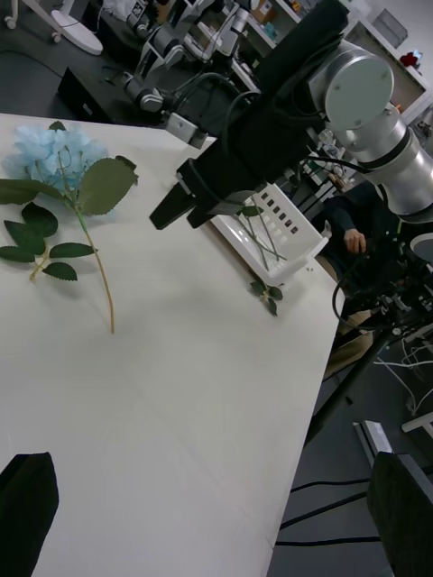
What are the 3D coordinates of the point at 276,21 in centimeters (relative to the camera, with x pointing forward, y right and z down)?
(518.8, 91.7, -397.8)

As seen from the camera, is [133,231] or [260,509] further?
[133,231]

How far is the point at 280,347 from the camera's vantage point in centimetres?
69.4

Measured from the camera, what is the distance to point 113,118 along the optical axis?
2157 millimetres

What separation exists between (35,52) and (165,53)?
99.7 cm

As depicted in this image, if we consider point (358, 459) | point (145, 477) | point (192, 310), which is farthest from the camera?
point (358, 459)

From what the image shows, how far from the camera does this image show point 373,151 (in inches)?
16.56

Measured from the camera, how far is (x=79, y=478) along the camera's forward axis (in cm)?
32.4

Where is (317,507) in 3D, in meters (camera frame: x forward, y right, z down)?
(1.582, 0.462, 0.989)

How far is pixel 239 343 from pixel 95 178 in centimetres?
35.0

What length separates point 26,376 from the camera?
34.8 centimetres

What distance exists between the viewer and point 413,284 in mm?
1104

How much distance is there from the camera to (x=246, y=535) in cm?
40.0

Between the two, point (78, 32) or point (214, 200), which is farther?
point (78, 32)

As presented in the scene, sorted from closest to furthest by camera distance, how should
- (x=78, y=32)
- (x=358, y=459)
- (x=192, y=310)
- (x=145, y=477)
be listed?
(x=145, y=477) → (x=192, y=310) → (x=358, y=459) → (x=78, y=32)

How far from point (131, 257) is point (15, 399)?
288mm

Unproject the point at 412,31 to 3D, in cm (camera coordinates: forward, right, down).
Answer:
(451.1, 255.0, -332.7)

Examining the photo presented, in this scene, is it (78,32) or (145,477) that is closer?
(145,477)

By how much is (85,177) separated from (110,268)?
0.131 meters

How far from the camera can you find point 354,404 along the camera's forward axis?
2.332m

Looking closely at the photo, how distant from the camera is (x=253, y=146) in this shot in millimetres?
393

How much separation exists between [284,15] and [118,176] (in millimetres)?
6078

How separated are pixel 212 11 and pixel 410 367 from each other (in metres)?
3.324
